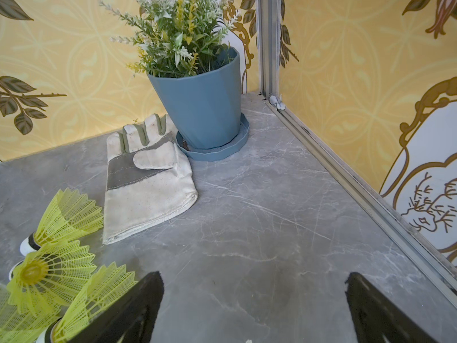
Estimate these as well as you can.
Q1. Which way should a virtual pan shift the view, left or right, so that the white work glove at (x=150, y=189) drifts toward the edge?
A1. Right

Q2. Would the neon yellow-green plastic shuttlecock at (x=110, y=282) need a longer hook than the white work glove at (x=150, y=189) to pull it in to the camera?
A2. No

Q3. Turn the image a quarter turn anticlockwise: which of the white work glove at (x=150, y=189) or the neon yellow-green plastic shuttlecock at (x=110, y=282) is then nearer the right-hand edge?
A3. The neon yellow-green plastic shuttlecock

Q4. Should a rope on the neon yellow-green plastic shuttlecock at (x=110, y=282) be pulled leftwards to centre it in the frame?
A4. No

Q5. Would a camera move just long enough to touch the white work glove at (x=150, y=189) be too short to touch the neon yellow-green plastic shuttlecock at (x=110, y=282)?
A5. No

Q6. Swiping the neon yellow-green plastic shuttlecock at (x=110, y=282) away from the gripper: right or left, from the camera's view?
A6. Left

